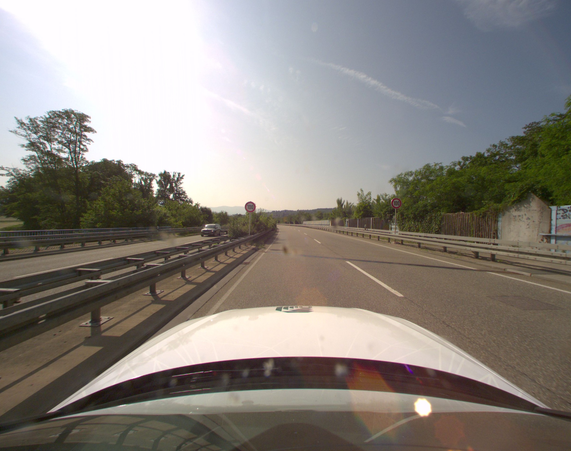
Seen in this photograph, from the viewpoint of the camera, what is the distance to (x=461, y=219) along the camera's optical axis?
43.1 ft

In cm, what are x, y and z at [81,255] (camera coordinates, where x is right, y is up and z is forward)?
(-1108, -162, 1248)

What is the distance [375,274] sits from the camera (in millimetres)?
6532

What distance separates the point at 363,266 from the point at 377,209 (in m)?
19.7

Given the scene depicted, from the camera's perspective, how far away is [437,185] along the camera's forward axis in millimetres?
15458

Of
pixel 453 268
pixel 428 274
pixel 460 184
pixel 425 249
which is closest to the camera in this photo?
pixel 428 274

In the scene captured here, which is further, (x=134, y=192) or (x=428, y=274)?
(x=134, y=192)

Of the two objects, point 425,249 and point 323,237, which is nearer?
point 425,249

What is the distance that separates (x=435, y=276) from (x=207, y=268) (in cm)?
684

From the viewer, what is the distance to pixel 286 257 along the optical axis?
10023 millimetres

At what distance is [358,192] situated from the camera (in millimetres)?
31344

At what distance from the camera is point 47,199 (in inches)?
1802

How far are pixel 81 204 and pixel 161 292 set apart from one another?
201ft

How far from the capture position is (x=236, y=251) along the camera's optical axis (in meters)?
11.7

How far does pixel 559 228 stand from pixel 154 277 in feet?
44.4

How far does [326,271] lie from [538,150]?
9.58m

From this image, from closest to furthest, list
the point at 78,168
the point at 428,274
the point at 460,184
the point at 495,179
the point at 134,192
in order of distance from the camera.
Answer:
the point at 428,274, the point at 460,184, the point at 495,179, the point at 134,192, the point at 78,168

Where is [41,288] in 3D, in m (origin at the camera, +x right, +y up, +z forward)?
(-3.82, -0.97, 3.62)

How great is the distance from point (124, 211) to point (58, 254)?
41.2 feet

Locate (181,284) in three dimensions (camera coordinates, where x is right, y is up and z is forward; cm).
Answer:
(-251, -141, 548)

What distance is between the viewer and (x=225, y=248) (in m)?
8.78

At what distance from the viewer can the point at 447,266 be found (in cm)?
761

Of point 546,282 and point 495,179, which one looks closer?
point 546,282
